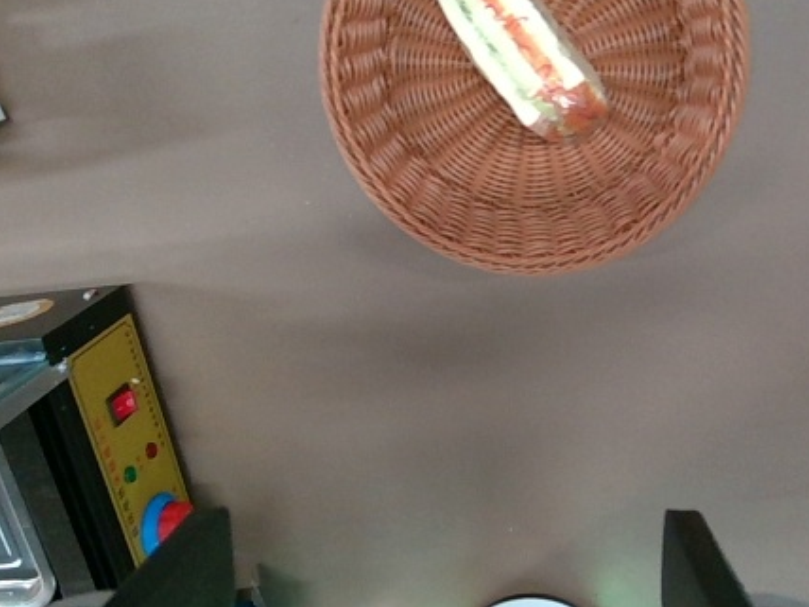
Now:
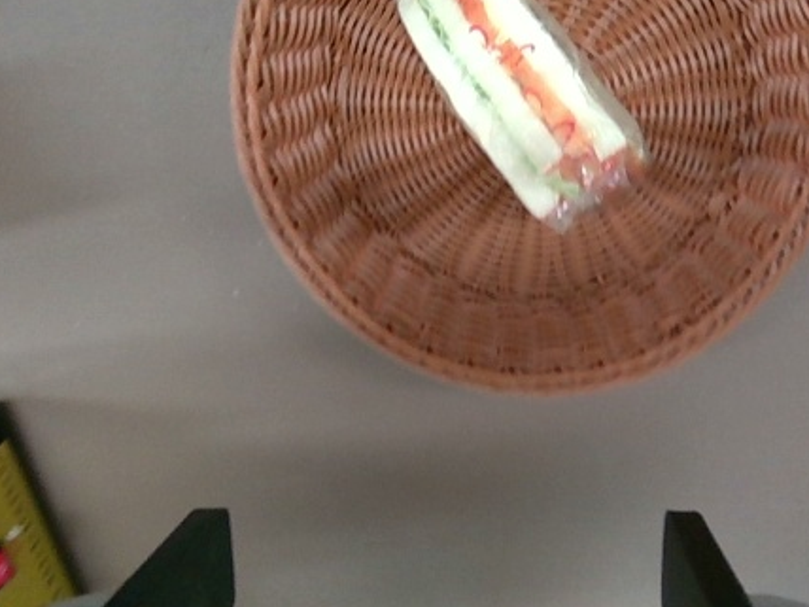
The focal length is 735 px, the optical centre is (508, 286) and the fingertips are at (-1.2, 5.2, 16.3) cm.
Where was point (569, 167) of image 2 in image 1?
[547, 94]
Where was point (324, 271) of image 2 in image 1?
[378, 178]
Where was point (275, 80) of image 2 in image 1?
[349, 41]
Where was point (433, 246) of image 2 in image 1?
[455, 167]
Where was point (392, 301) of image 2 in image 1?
[424, 204]
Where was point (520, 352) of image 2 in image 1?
[515, 243]
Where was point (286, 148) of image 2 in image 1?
[354, 90]
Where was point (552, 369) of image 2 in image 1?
[538, 254]
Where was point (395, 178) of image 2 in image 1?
[429, 117]
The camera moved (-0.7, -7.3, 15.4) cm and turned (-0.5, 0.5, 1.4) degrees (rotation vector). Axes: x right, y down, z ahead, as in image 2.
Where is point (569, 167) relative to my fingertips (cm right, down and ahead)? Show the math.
In image 1: (547, 94)
Lens distortion: small
Without the rotation = (547, 94) rotated by (0.5, -0.5, -1.4) degrees = (536, 86)
Parallax in y = 86 - 167 = -81 px
Pixels from centre = 86 - 286 = -200 px
Depth = (focal length × move down - pixels from centre × move ahead) / parallax = (735 × (-7.3) - (-200) × 15.4) / (-81) = (-5365.5 - (-3080)) / (-81) = -2285.5 / (-81) = 28.2 cm
Right of the camera = (x - centre x) × depth / focal length = (569 - 508) × 28.2 / 735 = 2.3 cm
Down from the camera = (y - centre y) × depth / focal length = (167 - 286) × 28.2 / 735 = -4.6 cm
From the fingertips = (right, down, depth) - fingertips = (2.3, -4.6, 28.2) - (-1.2, 5.2, 16.3) = (3.5, -9.8, 11.9) cm
Between the fingers? no
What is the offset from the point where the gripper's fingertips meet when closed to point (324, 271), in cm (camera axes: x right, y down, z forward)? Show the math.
In image 1: (378, 178)
Lens distortion: small
Without the rotation = (378, 178) rotated by (0.5, -0.5, -1.4) degrees = (369, 175)
Parallax in y = 175 - 271 = -96 px
Pixels from centre = 175 - 286 = -111 px
Depth = (focal length × move down - pixels from centre × move ahead) / parallax = (735 × (-7.3) - (-111) × 15.4) / (-96) = (-5365.5 - (-1709.4)) / (-96) = -3656.1 / (-96) = 38.1 cm
Right of the camera = (x - centre x) × depth / focal length = (324 - 508) × 38.1 / 735 = -9.5 cm
Down from the camera = (y - centre y) × depth / focal length = (271 - 286) × 38.1 / 735 = -0.8 cm
From the fingertips = (right, down, depth) - fingertips = (-9.5, -0.8, 38.1) - (-1.2, 5.2, 16.3) = (-8.3, -6.0, 21.8) cm
Between the fingers? no
